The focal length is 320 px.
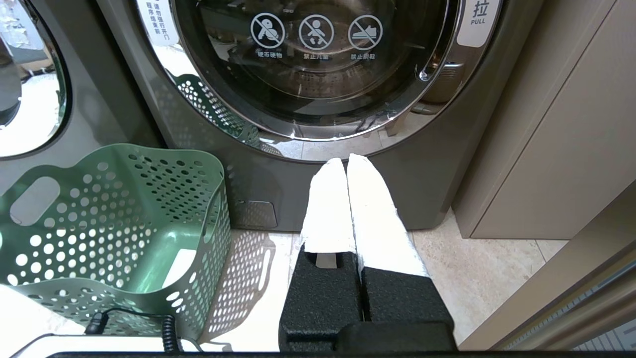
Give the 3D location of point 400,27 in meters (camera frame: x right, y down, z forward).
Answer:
(0.121, -0.227, 0.485)

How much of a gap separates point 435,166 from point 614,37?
34.0 centimetres

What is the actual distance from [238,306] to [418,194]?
0.498 meters

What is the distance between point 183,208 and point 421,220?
61.2 centimetres

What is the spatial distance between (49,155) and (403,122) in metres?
0.749

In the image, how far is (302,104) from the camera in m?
0.575

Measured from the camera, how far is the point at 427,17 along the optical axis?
476mm

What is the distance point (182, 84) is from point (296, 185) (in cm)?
31.6

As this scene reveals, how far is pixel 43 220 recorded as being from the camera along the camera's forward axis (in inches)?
23.33

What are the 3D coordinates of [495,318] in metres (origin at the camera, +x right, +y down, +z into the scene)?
(0.294, 0.236, 0.539)

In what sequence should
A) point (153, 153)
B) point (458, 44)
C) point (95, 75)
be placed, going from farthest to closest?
1. point (153, 153)
2. point (95, 75)
3. point (458, 44)

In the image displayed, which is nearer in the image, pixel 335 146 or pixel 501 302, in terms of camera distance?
pixel 335 146

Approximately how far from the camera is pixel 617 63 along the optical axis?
49.6 centimetres

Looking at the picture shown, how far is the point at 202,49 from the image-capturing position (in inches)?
19.80

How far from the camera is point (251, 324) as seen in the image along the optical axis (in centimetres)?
73.1

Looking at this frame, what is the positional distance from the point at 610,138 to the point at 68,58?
986mm

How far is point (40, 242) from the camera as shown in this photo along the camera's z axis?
0.588m

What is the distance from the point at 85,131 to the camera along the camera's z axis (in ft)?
2.163

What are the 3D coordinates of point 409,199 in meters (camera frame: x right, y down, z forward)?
(0.214, 0.049, 0.775)

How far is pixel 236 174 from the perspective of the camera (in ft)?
2.360

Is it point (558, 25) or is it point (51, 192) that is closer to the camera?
point (558, 25)

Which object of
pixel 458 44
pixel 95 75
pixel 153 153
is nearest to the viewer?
pixel 458 44
